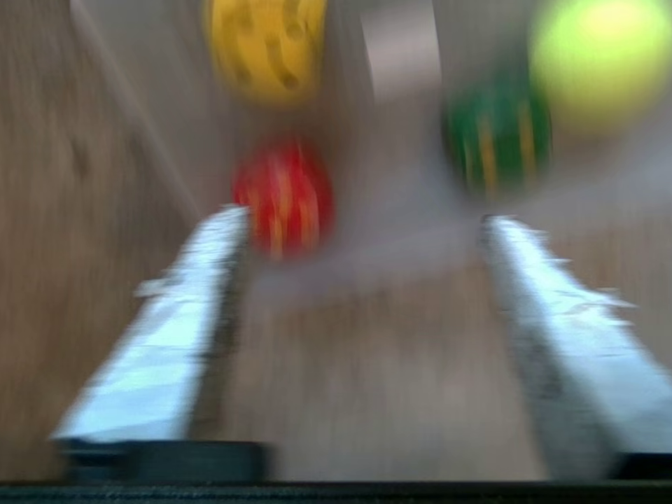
Operator: Width across the green die at x=497, y=139, please. Roughly is fine. Spell it out.
Robot: Six centimetres.
Operator: What's the depth to the green die at x=497, y=139? Roughly is fine. Spell it out.
Robot: Twenty-four centimetres.
Operator: Pick the nearer of the red die at x=285, y=196 and the yellow die at x=266, y=46.
Robot: The yellow die.
Operator: How far does the tennis ball lie from the point of view of this shot? Roughly is fine. Spell it out.
Robot: Twenty-one centimetres.
